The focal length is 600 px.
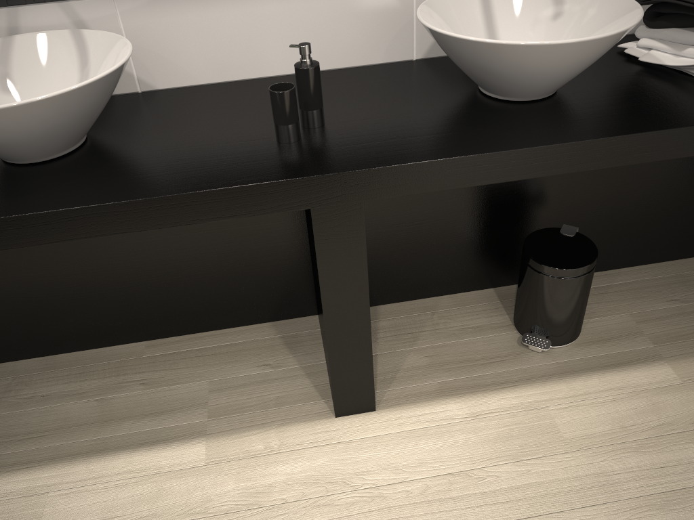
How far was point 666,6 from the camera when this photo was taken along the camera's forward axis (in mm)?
1714

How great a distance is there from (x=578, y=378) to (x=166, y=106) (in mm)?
1506

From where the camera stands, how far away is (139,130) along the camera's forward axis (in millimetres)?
1602

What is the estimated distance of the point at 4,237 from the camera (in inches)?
51.6

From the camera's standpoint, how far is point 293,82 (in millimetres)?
1811

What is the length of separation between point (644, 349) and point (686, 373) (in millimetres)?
137

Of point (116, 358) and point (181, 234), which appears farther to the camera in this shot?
point (116, 358)

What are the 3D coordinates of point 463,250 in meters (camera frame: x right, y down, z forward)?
(0.42, 0.04, 2.15)

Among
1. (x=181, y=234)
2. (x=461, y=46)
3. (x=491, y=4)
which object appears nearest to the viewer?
(x=461, y=46)

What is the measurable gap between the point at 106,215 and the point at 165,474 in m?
0.82

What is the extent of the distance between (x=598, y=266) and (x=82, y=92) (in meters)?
1.87

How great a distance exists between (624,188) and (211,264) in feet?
4.76

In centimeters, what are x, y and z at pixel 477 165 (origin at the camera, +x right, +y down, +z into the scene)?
(30, -17, 139)

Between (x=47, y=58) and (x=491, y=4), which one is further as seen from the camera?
(x=491, y=4)

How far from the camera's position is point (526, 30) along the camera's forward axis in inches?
68.7

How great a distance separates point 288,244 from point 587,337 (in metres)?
1.06

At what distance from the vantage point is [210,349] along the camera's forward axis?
211cm

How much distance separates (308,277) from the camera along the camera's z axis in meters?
2.11

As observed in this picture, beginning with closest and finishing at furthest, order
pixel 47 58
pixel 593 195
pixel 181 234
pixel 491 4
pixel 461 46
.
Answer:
pixel 461 46 < pixel 47 58 < pixel 491 4 < pixel 181 234 < pixel 593 195

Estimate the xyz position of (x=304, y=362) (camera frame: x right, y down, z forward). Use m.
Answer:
(-0.14, 0.41, 2.03)

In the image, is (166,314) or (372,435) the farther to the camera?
(166,314)

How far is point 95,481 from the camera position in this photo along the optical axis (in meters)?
1.71

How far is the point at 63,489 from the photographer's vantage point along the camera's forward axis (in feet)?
5.57
